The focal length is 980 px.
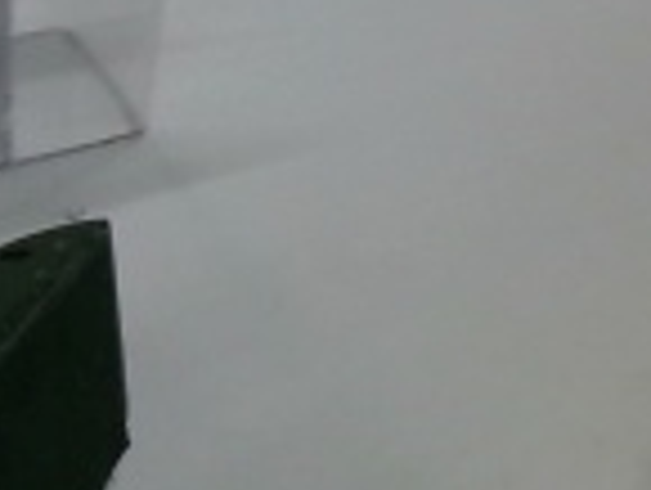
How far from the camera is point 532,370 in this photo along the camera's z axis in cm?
25.2

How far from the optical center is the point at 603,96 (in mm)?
358

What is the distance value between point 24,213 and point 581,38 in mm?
236

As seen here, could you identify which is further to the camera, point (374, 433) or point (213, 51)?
point (213, 51)

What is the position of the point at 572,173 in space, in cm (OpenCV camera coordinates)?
(8.3, -2.4, 31.9)

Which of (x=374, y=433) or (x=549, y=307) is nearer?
(x=374, y=433)

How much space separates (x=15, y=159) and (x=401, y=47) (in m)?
0.15

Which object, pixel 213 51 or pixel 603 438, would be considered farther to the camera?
pixel 213 51

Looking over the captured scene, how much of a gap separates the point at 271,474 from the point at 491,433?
0.182 ft

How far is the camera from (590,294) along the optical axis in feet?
0.91

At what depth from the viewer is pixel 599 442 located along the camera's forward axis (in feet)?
0.79

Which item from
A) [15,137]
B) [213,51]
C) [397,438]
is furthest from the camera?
[213,51]

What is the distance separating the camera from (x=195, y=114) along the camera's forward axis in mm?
300

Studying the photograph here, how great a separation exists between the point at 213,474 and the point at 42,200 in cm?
9.2

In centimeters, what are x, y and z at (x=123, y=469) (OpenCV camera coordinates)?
(-4.2, 4.7, 20.9)

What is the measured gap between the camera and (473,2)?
38.7 cm

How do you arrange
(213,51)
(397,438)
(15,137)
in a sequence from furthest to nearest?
(213,51) > (15,137) > (397,438)

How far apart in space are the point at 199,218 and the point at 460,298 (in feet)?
0.24

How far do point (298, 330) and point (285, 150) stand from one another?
0.07 m

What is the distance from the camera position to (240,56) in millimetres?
327

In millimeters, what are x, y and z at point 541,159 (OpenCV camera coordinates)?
(72, -29, 319)

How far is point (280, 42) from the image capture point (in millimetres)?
336

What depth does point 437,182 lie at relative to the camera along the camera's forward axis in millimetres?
300
